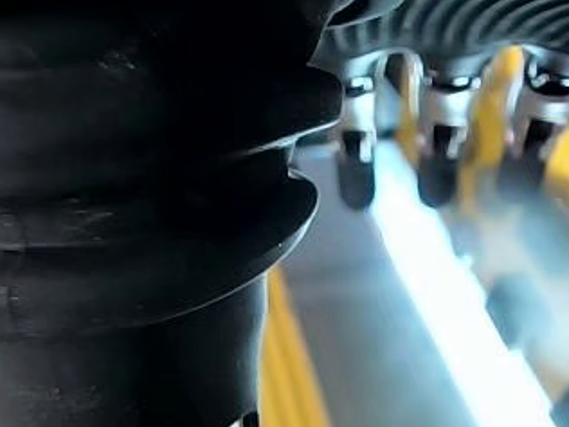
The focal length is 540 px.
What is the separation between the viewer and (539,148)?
161mm

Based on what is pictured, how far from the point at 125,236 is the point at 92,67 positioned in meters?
0.018

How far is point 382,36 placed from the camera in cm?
9.9

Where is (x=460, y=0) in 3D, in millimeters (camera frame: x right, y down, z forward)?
(29, -35, 91)

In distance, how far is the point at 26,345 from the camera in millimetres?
67

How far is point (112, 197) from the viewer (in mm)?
61

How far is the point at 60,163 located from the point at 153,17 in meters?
0.016

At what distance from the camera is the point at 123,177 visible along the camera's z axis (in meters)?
0.058

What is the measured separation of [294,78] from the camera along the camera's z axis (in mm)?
66

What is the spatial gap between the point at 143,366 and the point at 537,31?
0.291ft

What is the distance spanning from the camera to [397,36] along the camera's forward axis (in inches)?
3.95

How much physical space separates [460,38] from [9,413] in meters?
0.093

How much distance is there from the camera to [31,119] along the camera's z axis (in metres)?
0.055

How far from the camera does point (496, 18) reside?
9.6cm

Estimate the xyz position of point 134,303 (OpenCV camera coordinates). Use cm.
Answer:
(-1.7, 1.0, 6.3)

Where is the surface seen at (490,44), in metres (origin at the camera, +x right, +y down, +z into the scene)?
(0.040, -0.032, 0.103)
